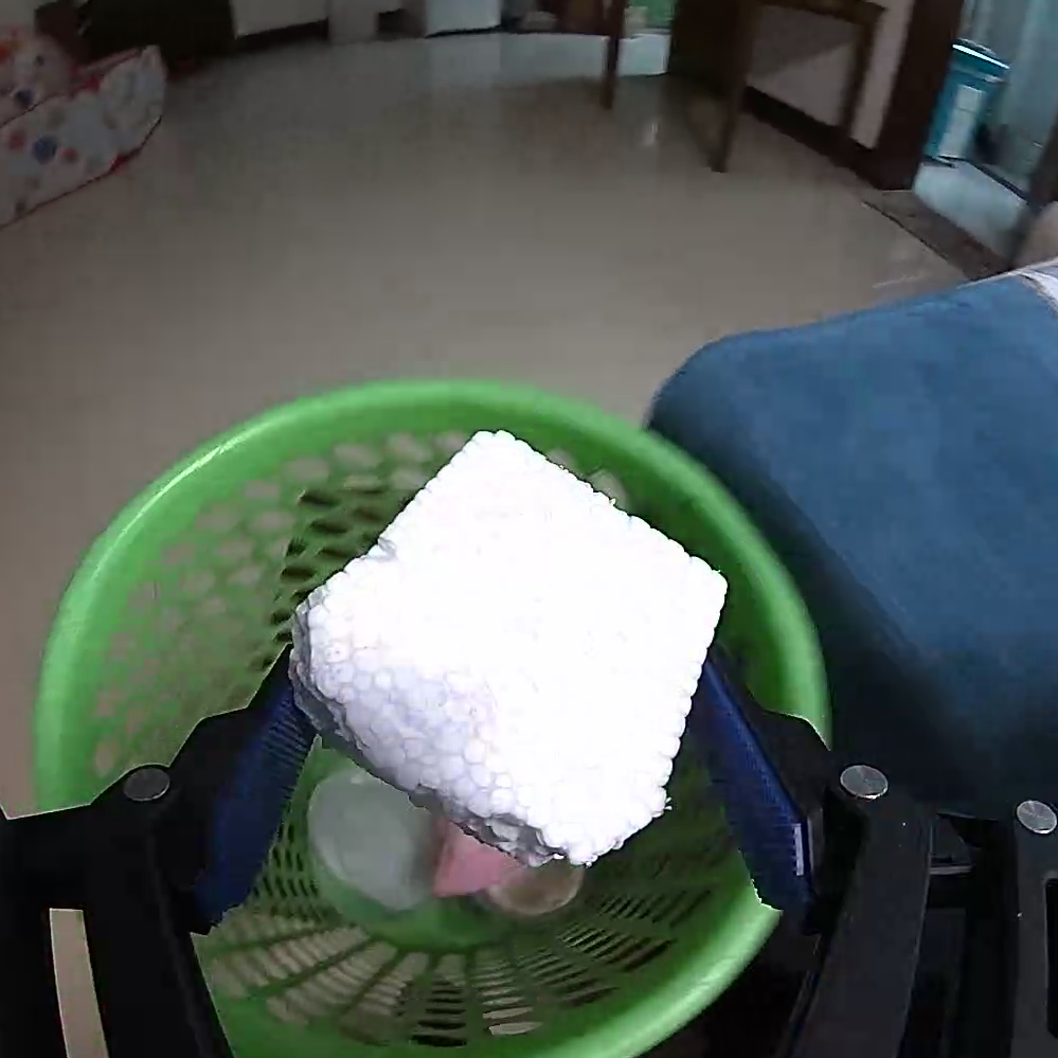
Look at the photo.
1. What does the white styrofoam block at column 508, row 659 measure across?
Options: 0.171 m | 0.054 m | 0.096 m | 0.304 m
0.054 m
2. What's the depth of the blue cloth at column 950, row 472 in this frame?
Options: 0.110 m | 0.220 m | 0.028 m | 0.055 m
0.220 m
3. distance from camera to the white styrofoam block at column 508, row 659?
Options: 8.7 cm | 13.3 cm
8.7 cm
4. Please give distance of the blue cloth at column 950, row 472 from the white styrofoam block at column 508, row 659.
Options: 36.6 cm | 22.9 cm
22.9 cm
